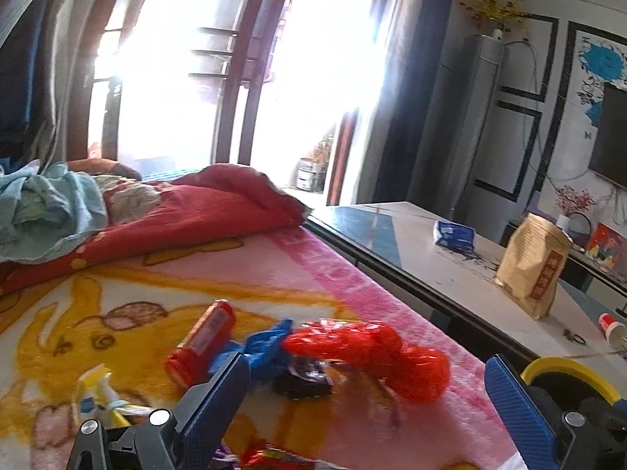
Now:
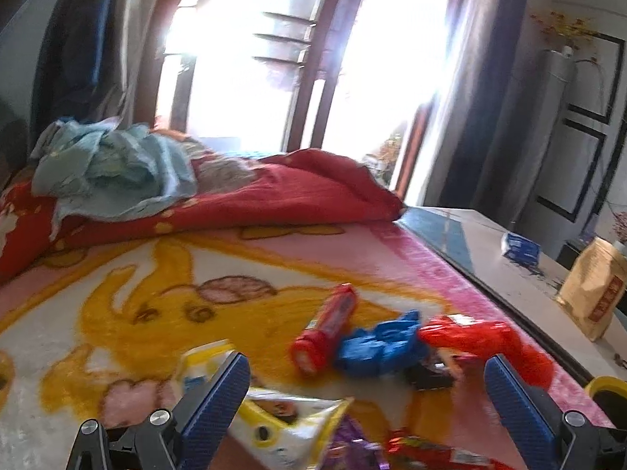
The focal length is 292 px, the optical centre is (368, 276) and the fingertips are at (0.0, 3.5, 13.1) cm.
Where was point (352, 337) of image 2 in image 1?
[225, 351]
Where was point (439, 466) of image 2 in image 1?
out of view
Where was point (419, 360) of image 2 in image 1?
[287, 369]
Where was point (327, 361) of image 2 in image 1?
[198, 377]
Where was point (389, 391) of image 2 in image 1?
[262, 402]
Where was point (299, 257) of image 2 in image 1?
[194, 276]
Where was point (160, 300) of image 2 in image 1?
[74, 332]
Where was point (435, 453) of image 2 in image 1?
[297, 465]
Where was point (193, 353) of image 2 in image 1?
[85, 378]
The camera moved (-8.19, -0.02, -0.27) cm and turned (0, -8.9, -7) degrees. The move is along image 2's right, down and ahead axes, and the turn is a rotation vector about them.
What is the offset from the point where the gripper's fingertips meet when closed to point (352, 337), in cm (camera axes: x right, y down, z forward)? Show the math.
Match in image 1: (225, 351)
Lens distortion: too large to triangulate
Depth by eye ≈ 24.0 cm
Right of the camera = (x - centre x) * depth / focal length = (352 - 368) * 24.0 / 292 = -1.3 cm
Down from the camera = (y - centre y) * depth / focal length = (337 - 276) * 24.0 / 292 = 5.0 cm
Offset = (right, down, depth) - fingertips = (-1.3, 5.0, 24.0) - (0.0, 3.5, 13.1) = (-1.3, 1.5, 10.9) cm
Would the fingertips close on that exact spot? no
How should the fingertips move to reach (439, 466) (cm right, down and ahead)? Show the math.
Match in image 1: out of view, so can't triangulate
Depth by eye ≈ 16.1 cm
Right of the camera ≈ 4.8 cm
Down from the camera ≈ 12.8 cm
Offset = (right, down, depth) - fingertips = (4.8, 12.8, 16.1) - (0.0, 3.5, 13.1) = (4.8, 9.3, 3.0) cm
Would the fingertips close on that exact spot? no
